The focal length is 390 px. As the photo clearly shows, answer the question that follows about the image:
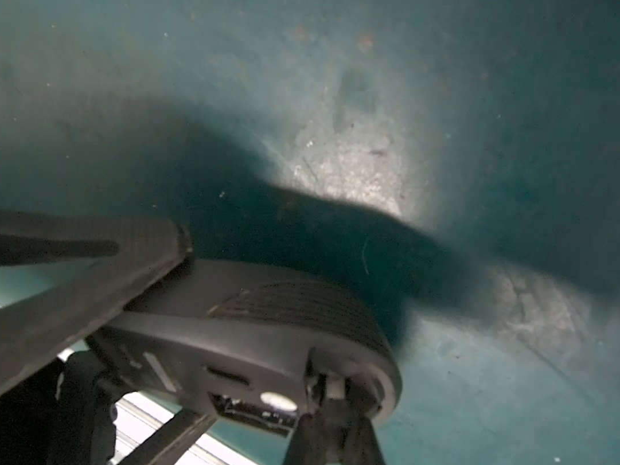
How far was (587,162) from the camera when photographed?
8.6cm

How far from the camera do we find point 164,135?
0.426ft

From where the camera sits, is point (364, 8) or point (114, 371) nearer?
point (364, 8)

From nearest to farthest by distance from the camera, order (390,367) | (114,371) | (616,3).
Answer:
(616,3) < (390,367) < (114,371)

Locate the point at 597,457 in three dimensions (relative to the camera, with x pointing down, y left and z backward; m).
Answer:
(0.062, -0.085, -0.113)

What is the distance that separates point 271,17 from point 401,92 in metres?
0.04

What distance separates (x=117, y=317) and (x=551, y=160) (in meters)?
0.11

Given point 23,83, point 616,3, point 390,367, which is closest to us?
point 616,3

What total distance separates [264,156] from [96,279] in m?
0.06

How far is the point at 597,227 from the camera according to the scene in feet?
0.30

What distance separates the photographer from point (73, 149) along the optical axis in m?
0.15

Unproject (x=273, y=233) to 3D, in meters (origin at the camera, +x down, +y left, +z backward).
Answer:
(0.000, 0.012, -0.128)

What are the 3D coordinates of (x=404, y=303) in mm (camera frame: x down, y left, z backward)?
(20, -29, -118)

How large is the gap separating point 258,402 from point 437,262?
62mm

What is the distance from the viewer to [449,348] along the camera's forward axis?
0.12m

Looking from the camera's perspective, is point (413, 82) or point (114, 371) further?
point (114, 371)

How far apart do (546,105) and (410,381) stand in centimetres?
8.7

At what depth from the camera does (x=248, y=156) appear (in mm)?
120

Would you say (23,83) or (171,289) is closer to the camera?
(171,289)

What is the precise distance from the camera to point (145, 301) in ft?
0.32

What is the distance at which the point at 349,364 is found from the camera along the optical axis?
97 millimetres

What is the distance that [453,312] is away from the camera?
0.372 feet

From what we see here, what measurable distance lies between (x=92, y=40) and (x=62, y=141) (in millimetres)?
42
